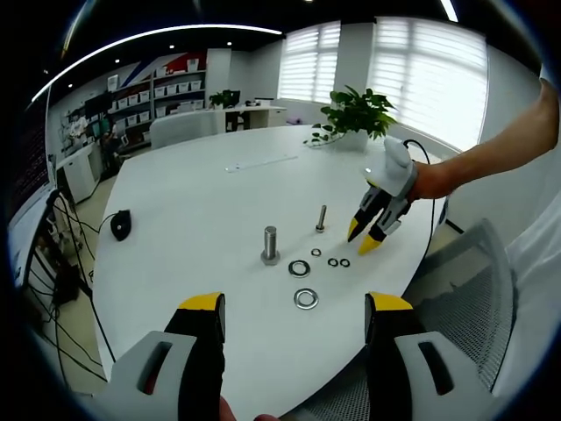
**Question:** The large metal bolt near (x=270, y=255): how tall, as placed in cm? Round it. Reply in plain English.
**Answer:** The large metal bolt near (x=270, y=255) stands 7 centimeters high.

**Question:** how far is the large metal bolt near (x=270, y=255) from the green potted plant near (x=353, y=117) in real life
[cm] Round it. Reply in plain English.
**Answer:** Measured in 3D, the distance from the green potted plant near (x=353, y=117) to the large metal bolt near (x=270, y=255) is 84 centimeters.

